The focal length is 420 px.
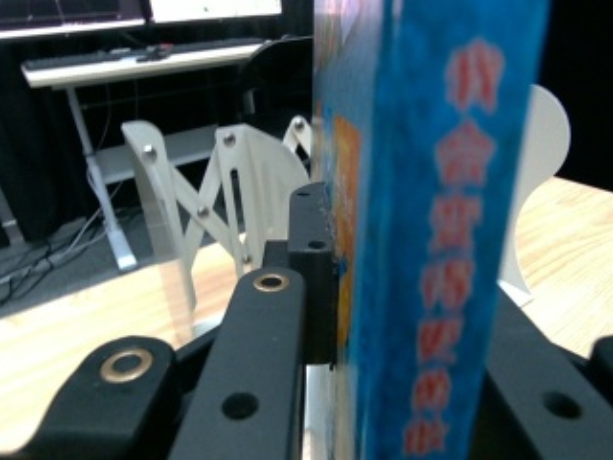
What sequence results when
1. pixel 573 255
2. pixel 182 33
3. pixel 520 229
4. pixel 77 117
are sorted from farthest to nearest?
pixel 182 33, pixel 77 117, pixel 520 229, pixel 573 255

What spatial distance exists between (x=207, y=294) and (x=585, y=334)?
1.056ft

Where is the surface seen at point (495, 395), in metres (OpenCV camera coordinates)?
(0.025, 0.022, 0.055)

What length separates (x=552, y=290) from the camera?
0.367m

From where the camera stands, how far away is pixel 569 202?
517 millimetres

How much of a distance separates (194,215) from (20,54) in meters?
1.806

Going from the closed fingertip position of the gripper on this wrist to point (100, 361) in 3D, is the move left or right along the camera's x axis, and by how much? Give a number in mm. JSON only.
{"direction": "left", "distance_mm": 37}

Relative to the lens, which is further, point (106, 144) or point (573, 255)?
point (106, 144)

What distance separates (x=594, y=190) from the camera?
542 mm

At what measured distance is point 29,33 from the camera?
1.578m

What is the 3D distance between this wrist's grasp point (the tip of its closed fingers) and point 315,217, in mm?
6

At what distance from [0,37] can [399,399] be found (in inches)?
78.97

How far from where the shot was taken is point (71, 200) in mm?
2015

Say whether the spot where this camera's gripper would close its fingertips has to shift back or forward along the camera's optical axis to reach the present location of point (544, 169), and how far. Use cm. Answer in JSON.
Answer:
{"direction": "forward", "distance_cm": 20.0}

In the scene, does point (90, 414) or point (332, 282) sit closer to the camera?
point (90, 414)

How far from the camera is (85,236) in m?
1.963

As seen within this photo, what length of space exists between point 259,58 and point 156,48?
44.9 cm

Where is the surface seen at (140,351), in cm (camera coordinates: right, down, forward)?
(-2.5, 1.8, 6.3)

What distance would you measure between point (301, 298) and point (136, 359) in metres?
0.028

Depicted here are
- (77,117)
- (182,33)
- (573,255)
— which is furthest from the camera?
(182,33)

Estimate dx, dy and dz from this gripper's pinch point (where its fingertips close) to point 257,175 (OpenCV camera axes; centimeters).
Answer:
(-4.7, -4.0, 23.5)

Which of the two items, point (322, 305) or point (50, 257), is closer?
point (322, 305)

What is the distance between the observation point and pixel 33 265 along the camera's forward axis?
5.709ft

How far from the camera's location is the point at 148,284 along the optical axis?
1.365 feet

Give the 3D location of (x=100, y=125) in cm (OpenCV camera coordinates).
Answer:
(-92.0, -46.7, 187.4)

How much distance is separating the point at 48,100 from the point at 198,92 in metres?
0.639

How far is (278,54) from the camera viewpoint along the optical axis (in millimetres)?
1717
